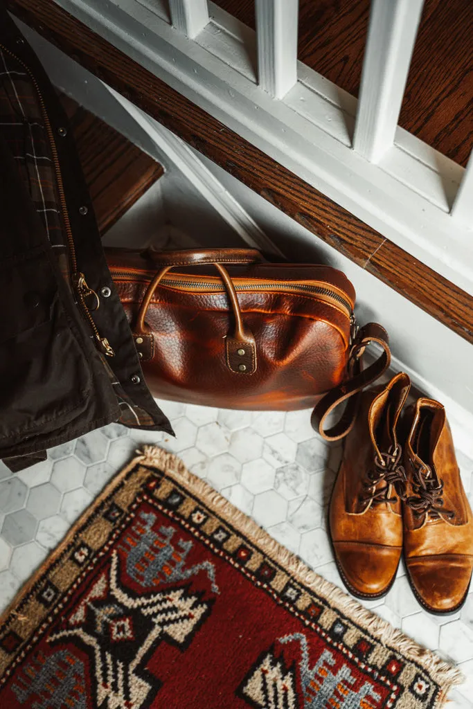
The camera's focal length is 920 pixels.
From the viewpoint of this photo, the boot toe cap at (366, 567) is 120.6 centimetres away.
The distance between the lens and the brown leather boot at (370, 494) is 119.5 centimetres.
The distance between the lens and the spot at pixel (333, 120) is 98.1 centimetres.
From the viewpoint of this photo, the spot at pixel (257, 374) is 112.9 centimetres away.
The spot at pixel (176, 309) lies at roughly 110.9 centimetres from the camera.
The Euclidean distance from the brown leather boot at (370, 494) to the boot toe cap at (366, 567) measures 9.9 centimetres.
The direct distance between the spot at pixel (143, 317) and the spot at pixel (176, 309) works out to 4.1 centimetres.
